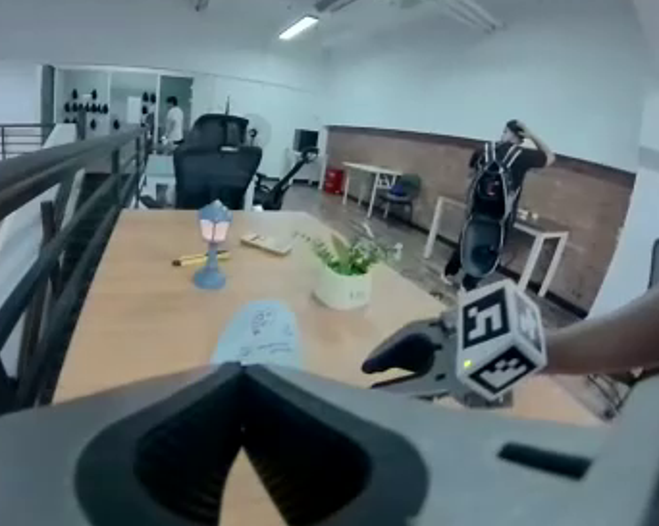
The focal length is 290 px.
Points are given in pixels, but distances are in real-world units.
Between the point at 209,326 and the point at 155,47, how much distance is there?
594.5 centimetres

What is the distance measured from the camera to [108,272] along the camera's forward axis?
21.04 inches

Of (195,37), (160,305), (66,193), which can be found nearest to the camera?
(160,305)

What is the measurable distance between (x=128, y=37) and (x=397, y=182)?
17.678ft

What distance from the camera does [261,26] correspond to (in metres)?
4.38

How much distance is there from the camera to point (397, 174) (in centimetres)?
434.1

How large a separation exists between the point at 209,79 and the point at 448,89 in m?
4.14

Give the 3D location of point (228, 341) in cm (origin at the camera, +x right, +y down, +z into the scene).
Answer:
(-14.9, 12.5, 42.4)

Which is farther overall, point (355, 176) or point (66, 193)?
point (355, 176)

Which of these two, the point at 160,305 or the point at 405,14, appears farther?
the point at 405,14

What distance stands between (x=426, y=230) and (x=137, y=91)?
5947mm

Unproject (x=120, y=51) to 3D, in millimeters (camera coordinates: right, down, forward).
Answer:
(-3586, -3854, 3456)

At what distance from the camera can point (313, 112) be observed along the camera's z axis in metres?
5.46

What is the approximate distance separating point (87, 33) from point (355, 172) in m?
5.55

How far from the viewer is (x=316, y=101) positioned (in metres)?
5.40

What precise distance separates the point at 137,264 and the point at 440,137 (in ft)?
13.63

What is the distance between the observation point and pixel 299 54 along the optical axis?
488.9cm

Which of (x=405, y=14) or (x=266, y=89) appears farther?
(x=266, y=89)

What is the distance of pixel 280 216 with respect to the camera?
1.21m

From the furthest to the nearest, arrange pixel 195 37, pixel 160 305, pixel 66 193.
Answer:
pixel 195 37 > pixel 66 193 > pixel 160 305

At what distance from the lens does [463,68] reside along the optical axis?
3318mm

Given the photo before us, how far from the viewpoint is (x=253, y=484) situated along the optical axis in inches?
11.19

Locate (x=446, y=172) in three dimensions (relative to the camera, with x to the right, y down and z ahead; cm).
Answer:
(160.3, -116.2, 384.3)
